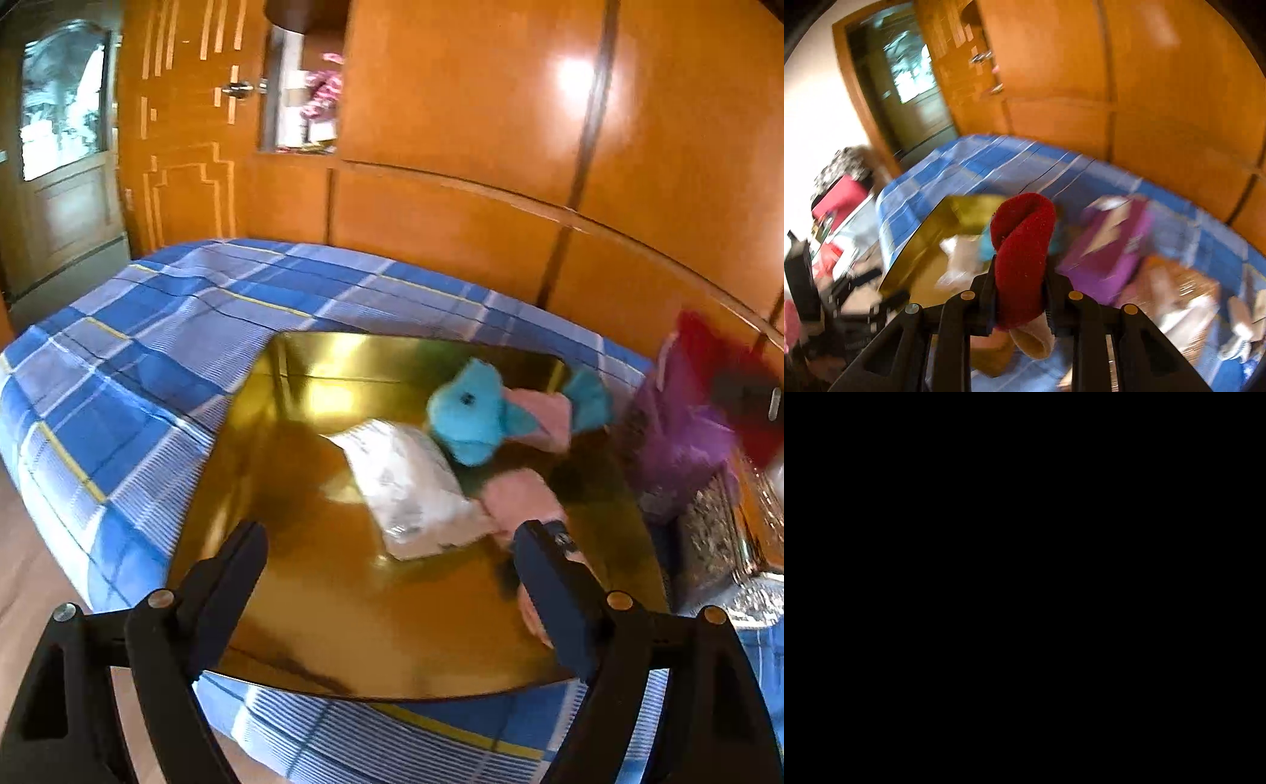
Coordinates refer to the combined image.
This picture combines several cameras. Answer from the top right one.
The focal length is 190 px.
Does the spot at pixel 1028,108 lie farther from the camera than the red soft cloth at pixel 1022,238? yes
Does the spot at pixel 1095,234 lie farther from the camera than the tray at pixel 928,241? no
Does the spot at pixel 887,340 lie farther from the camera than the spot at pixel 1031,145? no
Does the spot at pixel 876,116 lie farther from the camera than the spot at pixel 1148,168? yes
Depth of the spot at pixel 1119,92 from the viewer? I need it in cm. 29.8 centimetres
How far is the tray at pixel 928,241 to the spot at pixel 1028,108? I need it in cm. 47.9 centimetres
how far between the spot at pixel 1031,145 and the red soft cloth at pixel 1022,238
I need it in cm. 52.3 centimetres
